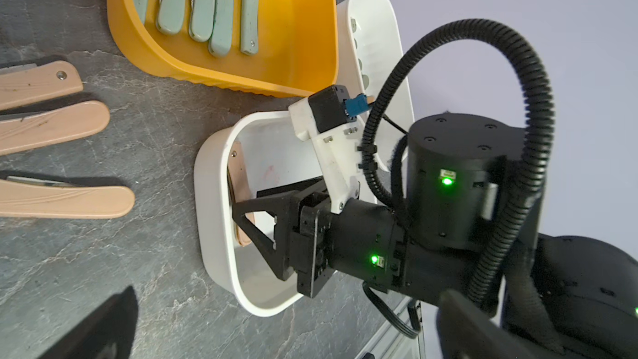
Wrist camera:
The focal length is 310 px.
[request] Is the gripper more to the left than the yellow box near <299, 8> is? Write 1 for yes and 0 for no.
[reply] 1
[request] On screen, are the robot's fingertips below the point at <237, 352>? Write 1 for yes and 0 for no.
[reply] 0
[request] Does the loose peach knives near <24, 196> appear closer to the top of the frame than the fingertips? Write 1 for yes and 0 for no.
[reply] 1
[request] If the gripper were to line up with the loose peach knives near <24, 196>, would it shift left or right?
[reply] left
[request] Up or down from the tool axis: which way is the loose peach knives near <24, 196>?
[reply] down
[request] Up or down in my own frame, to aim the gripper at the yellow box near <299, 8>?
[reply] up
